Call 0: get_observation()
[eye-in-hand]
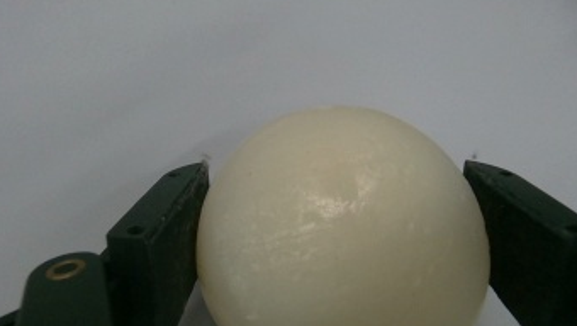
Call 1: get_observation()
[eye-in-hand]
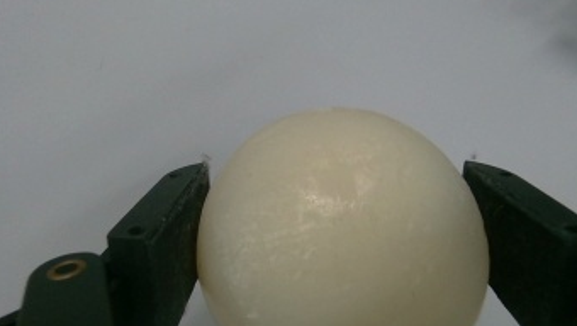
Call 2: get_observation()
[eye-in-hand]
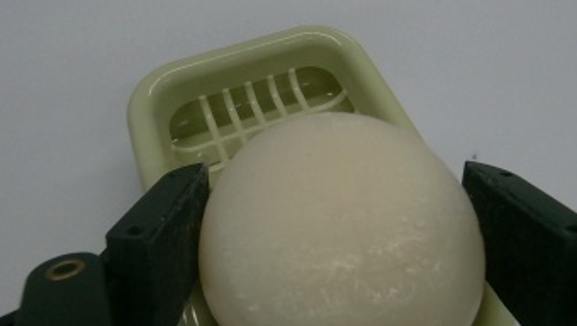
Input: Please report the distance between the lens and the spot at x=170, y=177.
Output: 8.8cm
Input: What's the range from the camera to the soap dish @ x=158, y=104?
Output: 12.5cm
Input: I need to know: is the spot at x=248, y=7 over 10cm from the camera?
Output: yes
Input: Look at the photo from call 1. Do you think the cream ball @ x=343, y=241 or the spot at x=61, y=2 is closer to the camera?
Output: the cream ball @ x=343, y=241
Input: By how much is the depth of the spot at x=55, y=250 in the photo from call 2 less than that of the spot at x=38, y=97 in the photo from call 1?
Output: 4.4cm
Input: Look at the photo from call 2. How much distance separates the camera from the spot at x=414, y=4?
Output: 18.8cm
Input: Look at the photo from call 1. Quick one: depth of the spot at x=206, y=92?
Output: 18.1cm
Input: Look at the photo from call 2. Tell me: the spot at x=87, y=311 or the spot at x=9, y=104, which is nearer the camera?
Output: the spot at x=87, y=311
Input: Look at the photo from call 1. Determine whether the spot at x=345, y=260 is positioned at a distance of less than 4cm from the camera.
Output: no
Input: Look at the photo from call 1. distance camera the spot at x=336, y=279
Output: 6.8cm
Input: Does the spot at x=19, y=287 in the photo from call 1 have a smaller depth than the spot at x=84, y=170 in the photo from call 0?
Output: no
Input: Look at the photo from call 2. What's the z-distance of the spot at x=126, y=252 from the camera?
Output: 6.5cm
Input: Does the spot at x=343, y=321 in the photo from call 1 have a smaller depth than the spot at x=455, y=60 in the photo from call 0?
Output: yes
